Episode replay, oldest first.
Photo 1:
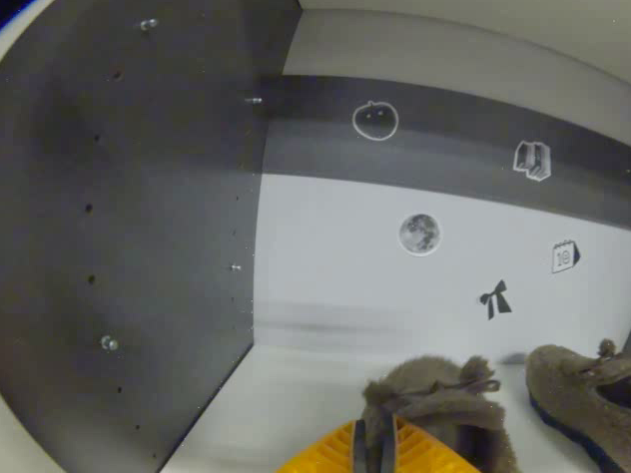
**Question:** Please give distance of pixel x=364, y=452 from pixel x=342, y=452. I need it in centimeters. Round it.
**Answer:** roughly 1 centimetre

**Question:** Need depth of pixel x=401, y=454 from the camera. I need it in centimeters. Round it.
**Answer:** roughly 9 centimetres

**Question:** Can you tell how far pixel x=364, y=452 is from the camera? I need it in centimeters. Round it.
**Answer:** roughly 9 centimetres

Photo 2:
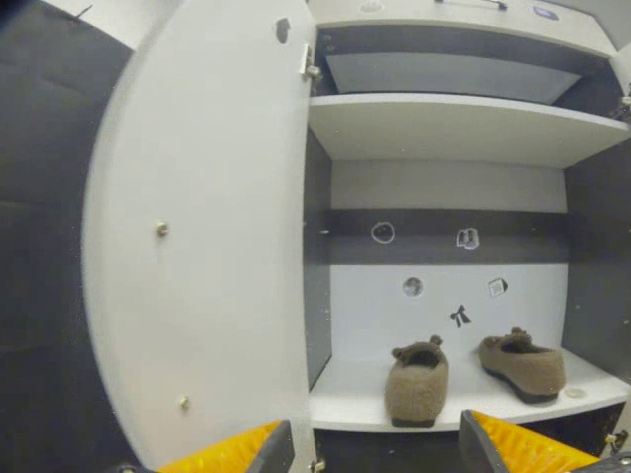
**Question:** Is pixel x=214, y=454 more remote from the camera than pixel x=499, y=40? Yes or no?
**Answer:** no

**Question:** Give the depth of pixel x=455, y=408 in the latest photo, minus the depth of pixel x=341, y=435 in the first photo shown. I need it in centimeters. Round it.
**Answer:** 24 centimetres

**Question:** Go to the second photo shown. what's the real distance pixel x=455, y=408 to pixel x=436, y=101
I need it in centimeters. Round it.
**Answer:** roughly 48 centimetres

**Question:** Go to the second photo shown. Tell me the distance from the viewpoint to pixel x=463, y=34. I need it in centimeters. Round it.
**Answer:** roughly 38 centimetres

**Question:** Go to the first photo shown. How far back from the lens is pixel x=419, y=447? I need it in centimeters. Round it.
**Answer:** roughly 9 centimetres

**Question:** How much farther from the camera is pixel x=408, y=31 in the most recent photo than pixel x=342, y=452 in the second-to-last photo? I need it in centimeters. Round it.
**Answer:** 30 centimetres

